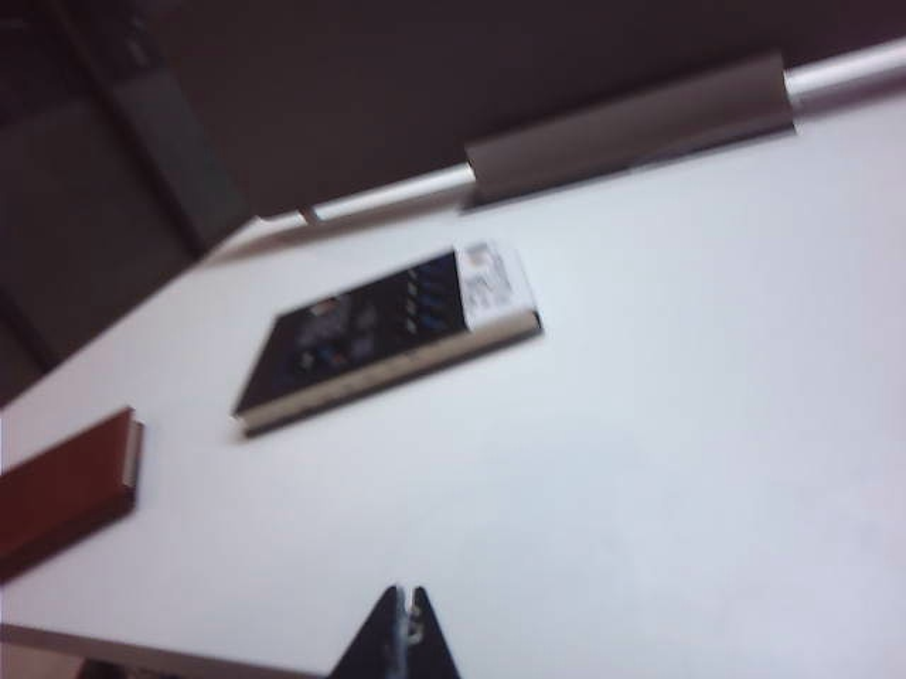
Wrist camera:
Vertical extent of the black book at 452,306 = 2.6 centimeters.
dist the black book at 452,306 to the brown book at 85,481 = 30.9 centimeters.
